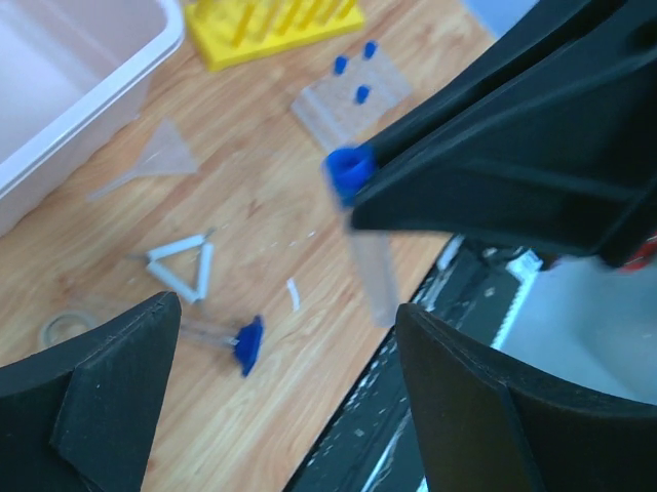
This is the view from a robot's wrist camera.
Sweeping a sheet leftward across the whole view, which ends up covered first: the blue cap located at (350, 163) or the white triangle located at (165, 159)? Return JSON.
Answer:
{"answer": "the blue cap"}
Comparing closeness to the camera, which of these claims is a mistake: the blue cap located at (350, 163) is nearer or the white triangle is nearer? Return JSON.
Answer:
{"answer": "the white triangle is nearer"}
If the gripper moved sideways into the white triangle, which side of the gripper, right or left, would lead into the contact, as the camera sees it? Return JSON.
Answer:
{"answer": "left"}
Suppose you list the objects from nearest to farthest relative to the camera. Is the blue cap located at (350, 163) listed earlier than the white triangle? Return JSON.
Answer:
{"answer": "yes"}
